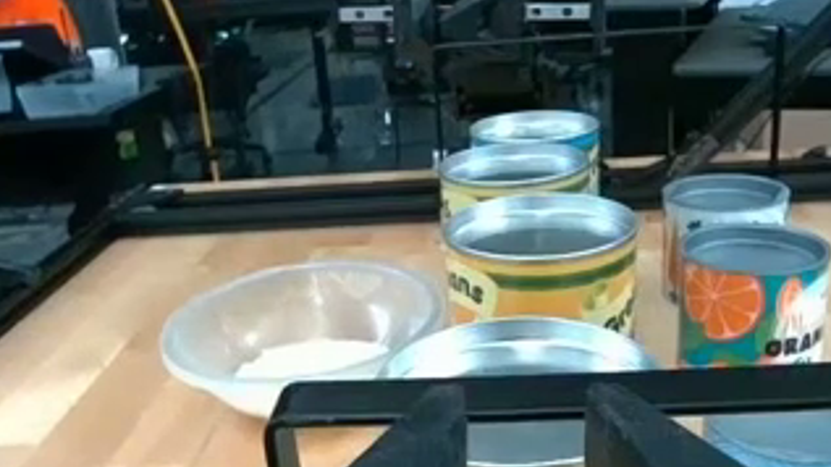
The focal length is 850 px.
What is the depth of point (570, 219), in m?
0.307
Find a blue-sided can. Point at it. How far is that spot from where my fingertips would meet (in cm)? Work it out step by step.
Where the fingertips would meet: pixel (521, 416), depth ≈ 11.0 cm
Blue-sided can: pixel (753, 268), depth ≈ 37.3 cm
Ahead = object depth - fingertip depth = 37.3 - 11.0 = 26.3 cm
Right of the fingertips ≈ 12.7 cm
Down from the fingertips ≈ -1.9 cm
Distance = sqrt(ahead^2 + right^2 + down^2) = sqrt(26.3^2 + 12.7^2 + (-1.9)^2) = 29.3 cm
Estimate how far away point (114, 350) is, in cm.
56.2
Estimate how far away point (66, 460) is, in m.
0.442
